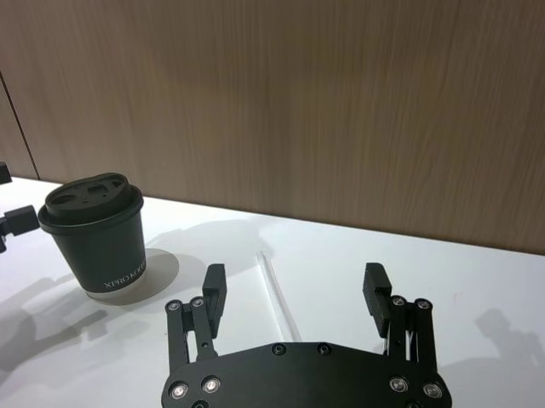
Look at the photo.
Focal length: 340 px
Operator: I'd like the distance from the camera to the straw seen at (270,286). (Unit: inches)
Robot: 13.6 inches
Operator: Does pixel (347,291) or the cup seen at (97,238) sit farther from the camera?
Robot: pixel (347,291)
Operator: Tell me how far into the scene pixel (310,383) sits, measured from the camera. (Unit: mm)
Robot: 103 millimetres
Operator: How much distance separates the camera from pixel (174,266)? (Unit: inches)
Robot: 14.9 inches
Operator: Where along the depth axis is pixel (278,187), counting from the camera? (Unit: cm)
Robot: 45.5 centimetres
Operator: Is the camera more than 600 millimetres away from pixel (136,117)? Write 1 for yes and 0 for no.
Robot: 0
